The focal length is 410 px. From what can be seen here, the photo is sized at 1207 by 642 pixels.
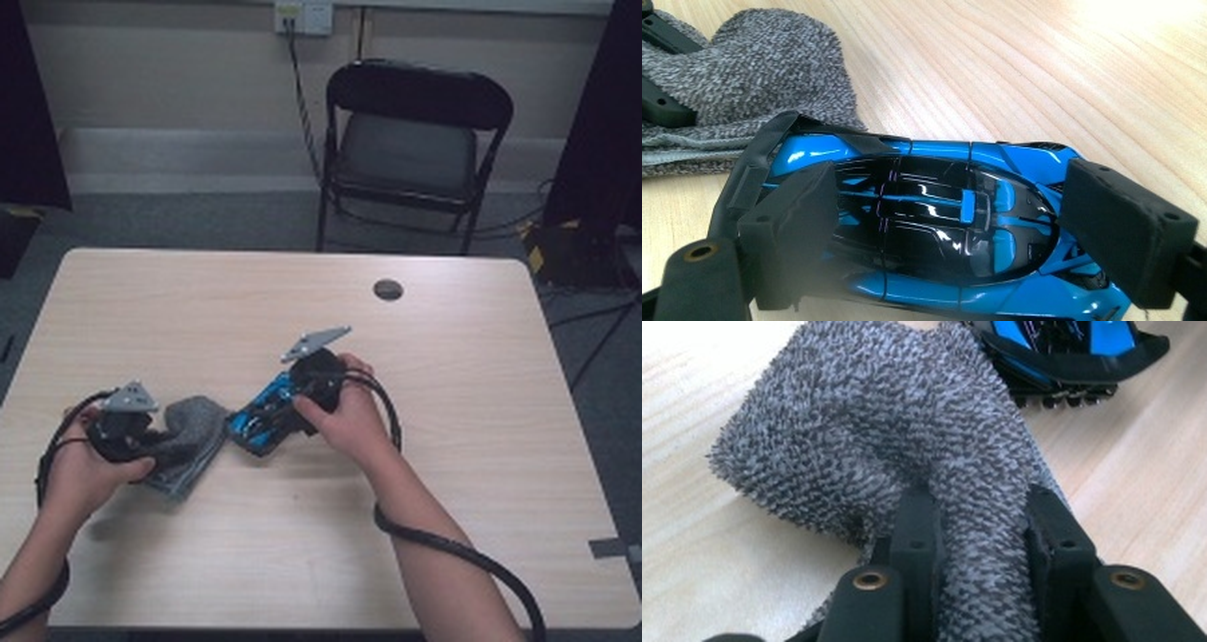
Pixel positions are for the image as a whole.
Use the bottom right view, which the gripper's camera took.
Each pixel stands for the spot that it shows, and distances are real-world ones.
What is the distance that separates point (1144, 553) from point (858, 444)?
10.6 centimetres

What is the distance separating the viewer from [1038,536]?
2.80 inches

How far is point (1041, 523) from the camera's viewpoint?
0.238 feet

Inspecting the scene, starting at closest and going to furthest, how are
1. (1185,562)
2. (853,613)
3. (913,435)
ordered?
(853,613) < (913,435) < (1185,562)

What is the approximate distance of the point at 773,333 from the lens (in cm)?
16.1

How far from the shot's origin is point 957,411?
8.4 centimetres

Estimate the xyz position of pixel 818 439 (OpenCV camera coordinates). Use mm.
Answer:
(-22, -9, 87)

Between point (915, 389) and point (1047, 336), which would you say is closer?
point (915, 389)

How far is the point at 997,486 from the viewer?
8.0 centimetres

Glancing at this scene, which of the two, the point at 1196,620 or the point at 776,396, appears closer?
the point at 776,396

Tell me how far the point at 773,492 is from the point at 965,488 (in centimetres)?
4.3

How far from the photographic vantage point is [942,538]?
0.08 m

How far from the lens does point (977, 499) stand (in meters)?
0.08

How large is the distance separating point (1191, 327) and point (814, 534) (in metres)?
0.21

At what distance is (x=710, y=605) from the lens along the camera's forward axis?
11.1 cm

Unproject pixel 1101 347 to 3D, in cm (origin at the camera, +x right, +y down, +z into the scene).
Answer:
(6.3, -4.7, 14.2)

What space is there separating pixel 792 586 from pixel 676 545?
35mm
